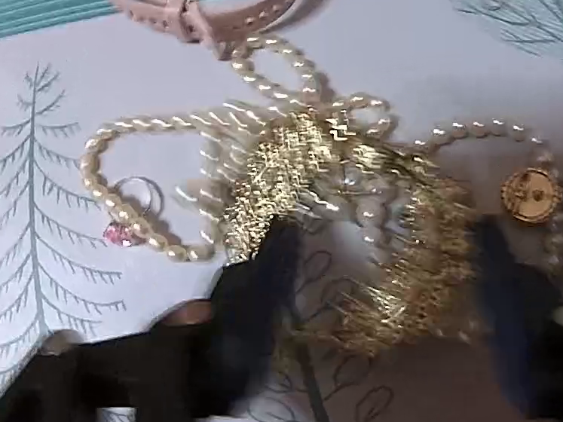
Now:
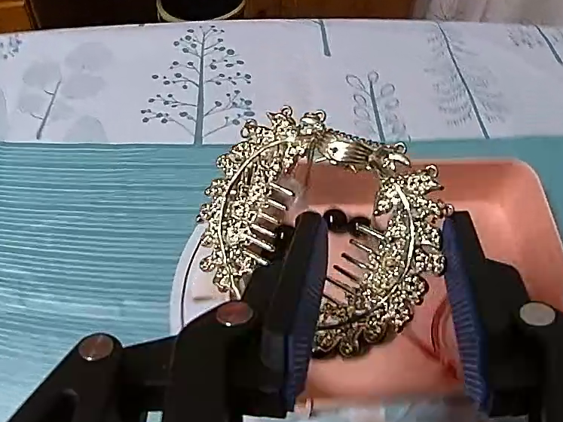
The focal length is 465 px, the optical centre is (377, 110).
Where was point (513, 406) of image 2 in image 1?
on the gripper
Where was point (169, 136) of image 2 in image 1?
out of view
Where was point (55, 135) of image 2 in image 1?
out of view
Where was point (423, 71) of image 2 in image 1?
out of view
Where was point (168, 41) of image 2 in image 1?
out of view
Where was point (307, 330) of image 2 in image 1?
on the gripper
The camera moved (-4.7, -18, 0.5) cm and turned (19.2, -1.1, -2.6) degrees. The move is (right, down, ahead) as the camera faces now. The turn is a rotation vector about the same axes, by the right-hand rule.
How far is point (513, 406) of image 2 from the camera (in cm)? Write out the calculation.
Match in image 1: it moves with the camera, so can't triangulate
Depth by eye ≈ 6.6 cm
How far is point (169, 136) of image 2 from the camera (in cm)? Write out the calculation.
Match in image 1: out of view, so can't triangulate
Depth by eye ≈ 29.3 cm
